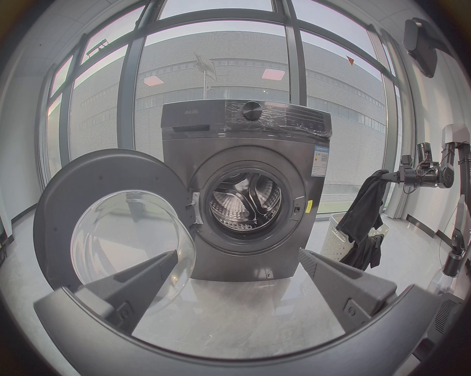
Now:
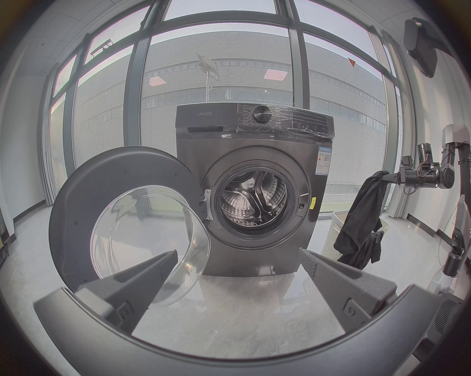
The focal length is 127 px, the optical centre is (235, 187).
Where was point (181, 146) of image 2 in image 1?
[168, 147]
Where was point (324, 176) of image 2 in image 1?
[321, 178]
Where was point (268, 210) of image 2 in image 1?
[263, 213]
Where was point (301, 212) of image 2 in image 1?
[296, 215]
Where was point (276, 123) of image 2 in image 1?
[267, 120]
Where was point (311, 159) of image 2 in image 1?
[307, 160]
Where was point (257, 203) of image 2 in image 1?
[251, 205]
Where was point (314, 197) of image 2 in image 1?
[310, 201]
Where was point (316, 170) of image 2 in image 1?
[313, 172]
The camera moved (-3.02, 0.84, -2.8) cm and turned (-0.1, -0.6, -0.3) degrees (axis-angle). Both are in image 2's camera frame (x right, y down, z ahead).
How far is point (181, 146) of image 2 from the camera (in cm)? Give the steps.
Match in image 1: (168, 147)
Lens distortion: too large to triangulate
Depth ≈ 41.4 cm
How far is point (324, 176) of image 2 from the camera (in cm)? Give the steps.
Match in image 1: (321, 178)
Lens distortion: too large to triangulate
Depth ≈ 44.4 cm
